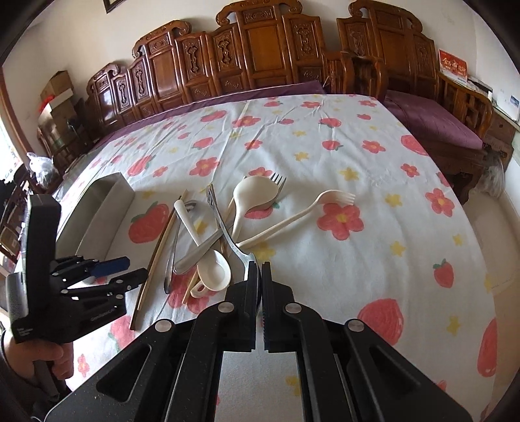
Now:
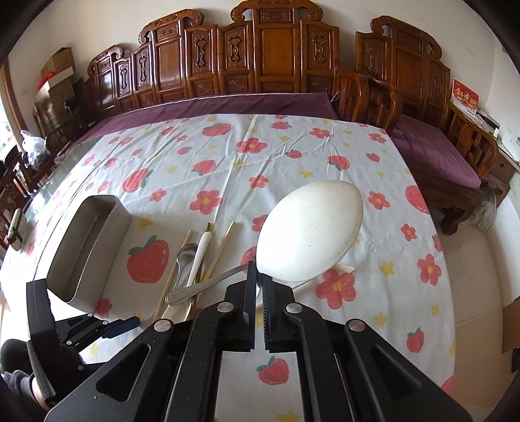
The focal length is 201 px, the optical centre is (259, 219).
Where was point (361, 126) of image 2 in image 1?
[351, 96]
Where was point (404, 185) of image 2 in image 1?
[398, 135]
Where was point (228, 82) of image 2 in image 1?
[223, 83]
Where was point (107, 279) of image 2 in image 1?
[109, 247]
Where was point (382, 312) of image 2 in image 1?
[397, 241]
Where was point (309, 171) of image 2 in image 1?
[301, 131]
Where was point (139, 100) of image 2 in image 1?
[140, 112]
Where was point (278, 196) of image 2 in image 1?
[272, 152]
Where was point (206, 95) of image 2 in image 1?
[204, 98]
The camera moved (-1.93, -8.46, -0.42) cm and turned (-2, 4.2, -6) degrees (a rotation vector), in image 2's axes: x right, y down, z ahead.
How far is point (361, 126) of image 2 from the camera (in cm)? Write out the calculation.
In image 1: (351, 96)
Lens distortion: too large to triangulate
Estimated depth ~ 47.9 cm
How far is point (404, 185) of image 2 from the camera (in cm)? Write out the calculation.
In image 1: (398, 135)
Lens distortion: too large to triangulate
Estimated depth ~ 32.8 cm
